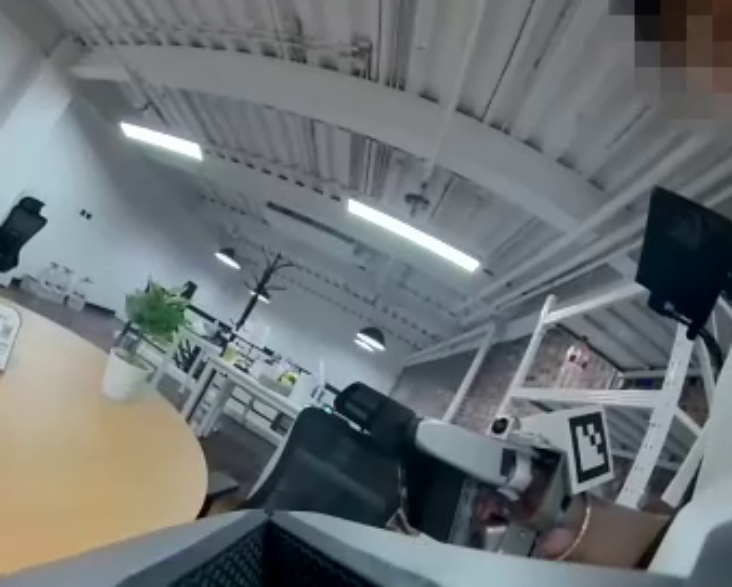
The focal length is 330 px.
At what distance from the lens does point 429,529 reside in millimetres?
255

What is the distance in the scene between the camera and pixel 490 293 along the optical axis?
4383mm

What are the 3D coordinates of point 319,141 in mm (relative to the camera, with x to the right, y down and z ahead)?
(-443, -1692, 3562)

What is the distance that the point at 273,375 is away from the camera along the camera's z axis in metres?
2.46

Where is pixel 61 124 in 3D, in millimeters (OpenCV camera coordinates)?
(-3756, -2526, 2973)

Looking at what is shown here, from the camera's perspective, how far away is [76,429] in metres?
0.38

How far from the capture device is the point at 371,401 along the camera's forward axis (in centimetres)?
147.9

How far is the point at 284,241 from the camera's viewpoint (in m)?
5.59

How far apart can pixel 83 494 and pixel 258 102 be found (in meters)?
3.08

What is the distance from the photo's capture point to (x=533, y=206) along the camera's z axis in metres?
2.48

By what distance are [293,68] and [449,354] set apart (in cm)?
448.6

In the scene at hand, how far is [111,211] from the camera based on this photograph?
14.323 feet

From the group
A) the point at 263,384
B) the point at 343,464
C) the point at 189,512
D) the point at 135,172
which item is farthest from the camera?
the point at 135,172

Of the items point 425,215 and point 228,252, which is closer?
point 425,215

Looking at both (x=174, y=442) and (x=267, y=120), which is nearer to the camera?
(x=174, y=442)

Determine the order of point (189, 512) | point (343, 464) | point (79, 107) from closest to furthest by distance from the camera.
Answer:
point (189, 512), point (343, 464), point (79, 107)

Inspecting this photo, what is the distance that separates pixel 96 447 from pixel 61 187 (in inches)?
201.51

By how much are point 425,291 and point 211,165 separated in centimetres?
388.0

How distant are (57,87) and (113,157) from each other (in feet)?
5.10

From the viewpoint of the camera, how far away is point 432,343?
5.60 m

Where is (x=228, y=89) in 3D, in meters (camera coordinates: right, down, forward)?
(-1.070, -1.840, 2.532)

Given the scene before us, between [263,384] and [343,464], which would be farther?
[263,384]

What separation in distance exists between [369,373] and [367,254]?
6.386 feet
